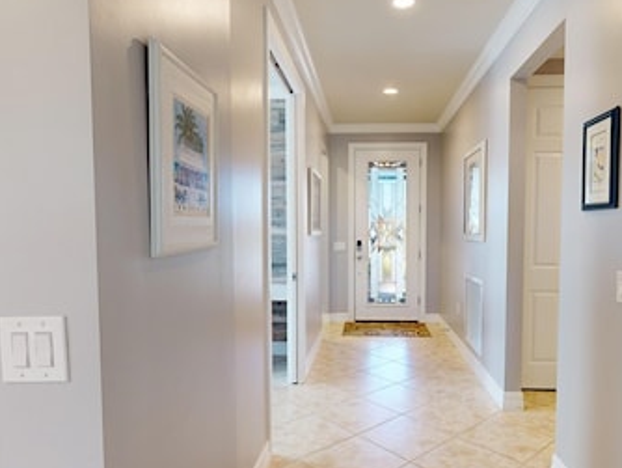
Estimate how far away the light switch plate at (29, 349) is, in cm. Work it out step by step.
Opposite edges: (0, 348), (67, 349)
Actual size ≈ 12.3 cm
Size in pixels = √((67 − 0)² + (349 − 348)²) = 67 px
Focal length ≈ 470 px
Distance = focal length × actual size / size in pixels = 470 × 12.3 / 67 = 86.3 cm
